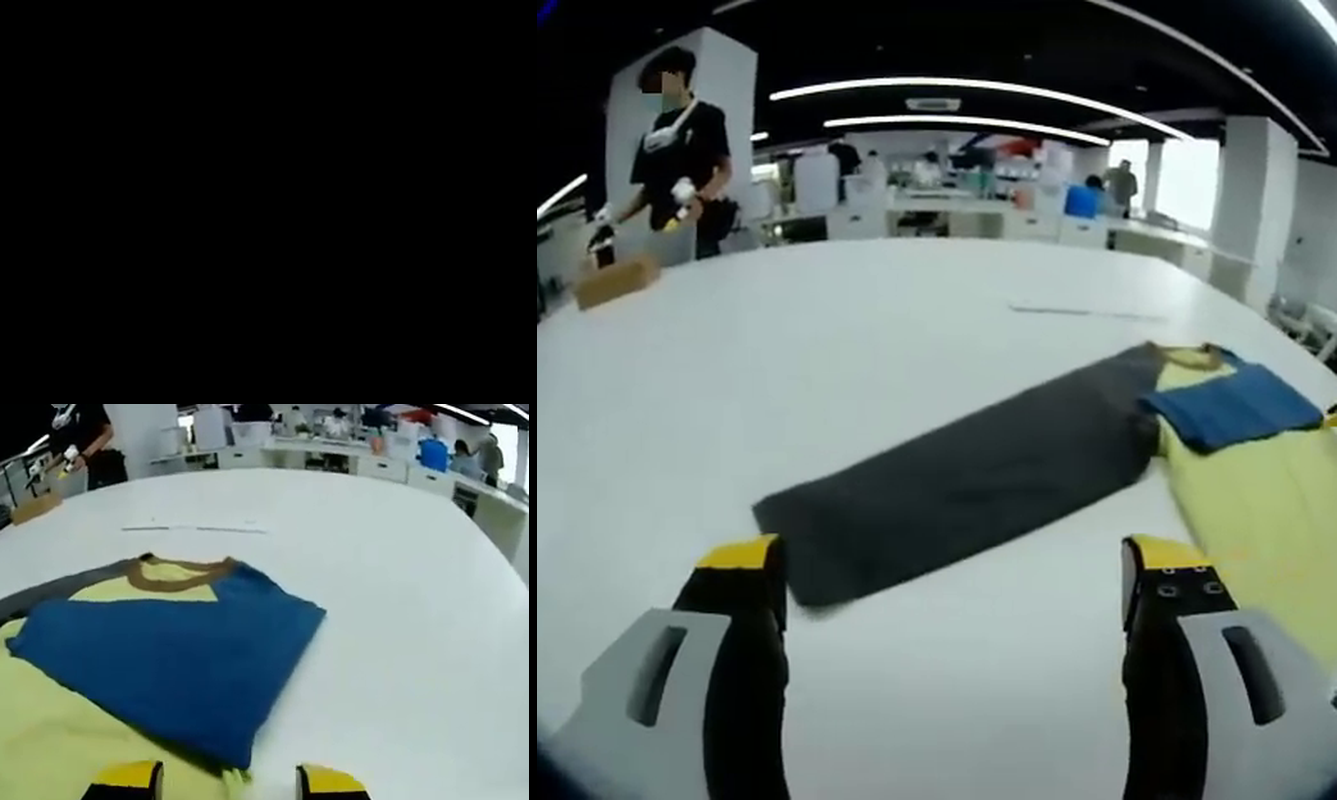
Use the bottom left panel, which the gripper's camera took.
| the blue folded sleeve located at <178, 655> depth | 19 cm |
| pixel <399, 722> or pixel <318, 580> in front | pixel <399, 722> |
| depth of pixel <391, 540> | 37 cm |
